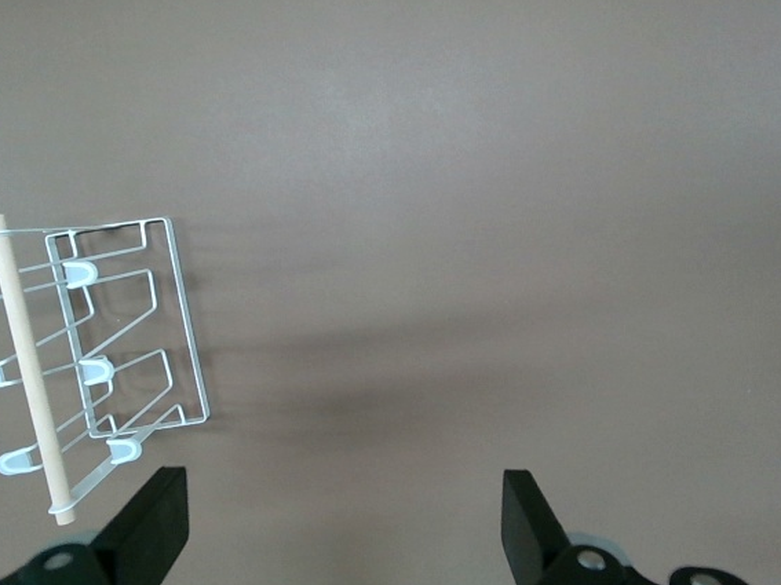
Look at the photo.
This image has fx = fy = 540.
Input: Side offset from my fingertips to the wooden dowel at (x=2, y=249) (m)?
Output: left by 0.273 meters
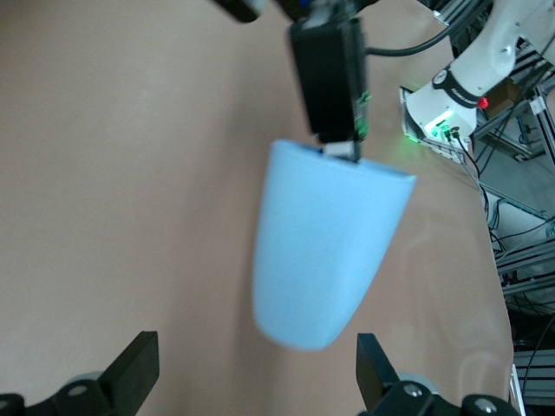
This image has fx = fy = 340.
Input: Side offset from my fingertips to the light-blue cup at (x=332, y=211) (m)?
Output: right by 0.046 meters
